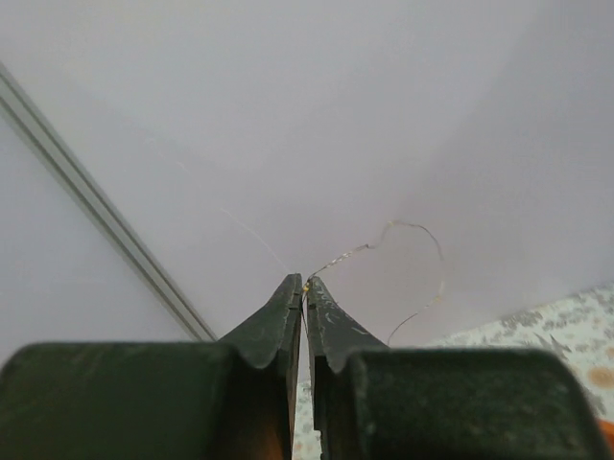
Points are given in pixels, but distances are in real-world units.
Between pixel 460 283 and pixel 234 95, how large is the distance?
548 mm

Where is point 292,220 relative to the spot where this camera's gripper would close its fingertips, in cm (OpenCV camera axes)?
(-2.6, -4.1, 49.8)

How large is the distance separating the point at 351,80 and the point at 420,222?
276 millimetres

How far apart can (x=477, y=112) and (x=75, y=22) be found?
0.569 meters

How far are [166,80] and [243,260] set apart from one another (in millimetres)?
322

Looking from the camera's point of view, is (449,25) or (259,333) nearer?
(259,333)

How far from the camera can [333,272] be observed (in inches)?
28.02

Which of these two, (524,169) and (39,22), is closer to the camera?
(39,22)

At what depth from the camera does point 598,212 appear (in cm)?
66.9

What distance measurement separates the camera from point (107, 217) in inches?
23.91

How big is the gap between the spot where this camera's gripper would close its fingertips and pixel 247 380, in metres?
0.105

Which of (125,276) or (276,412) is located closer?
(276,412)

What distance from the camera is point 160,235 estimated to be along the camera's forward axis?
64.9 centimetres

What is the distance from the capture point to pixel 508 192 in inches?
25.13

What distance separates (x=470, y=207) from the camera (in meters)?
0.651

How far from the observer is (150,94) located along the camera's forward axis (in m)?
0.526

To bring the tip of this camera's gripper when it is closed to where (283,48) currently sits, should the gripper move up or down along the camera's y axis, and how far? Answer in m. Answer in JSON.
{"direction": "up", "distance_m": 0.271}

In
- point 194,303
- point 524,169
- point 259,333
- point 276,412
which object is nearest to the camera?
point 276,412

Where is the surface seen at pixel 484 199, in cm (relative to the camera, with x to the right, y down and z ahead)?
(30.5, -5.8, 64.4)

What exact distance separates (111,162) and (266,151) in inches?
9.44

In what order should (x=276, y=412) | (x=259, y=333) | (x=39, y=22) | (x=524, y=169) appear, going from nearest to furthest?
(x=276, y=412) → (x=259, y=333) → (x=39, y=22) → (x=524, y=169)

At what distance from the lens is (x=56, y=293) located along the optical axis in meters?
0.496

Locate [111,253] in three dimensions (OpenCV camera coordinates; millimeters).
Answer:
(-321, 33, 607)

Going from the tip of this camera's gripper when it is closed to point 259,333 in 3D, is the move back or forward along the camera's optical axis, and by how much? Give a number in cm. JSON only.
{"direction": "back", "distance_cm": 6.4}

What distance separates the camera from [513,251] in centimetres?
70.8

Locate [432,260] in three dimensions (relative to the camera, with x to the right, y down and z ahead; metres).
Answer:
(0.235, 0.051, 0.709)

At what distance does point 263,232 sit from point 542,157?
48.1cm
